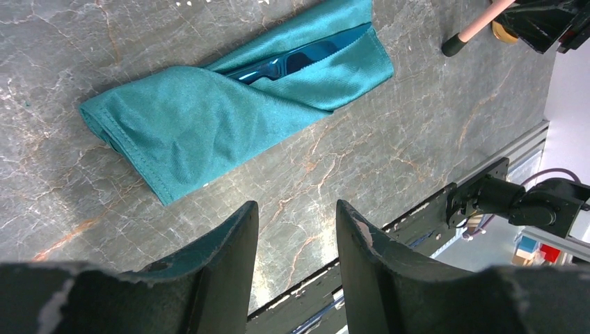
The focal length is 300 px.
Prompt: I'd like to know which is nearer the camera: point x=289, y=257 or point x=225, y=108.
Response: point x=225, y=108

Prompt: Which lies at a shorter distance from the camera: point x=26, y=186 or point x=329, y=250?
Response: point x=26, y=186

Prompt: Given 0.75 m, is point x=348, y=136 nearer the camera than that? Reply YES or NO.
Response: YES

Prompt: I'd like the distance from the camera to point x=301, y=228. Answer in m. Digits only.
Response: 0.324

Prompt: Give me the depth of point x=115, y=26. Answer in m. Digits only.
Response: 0.183

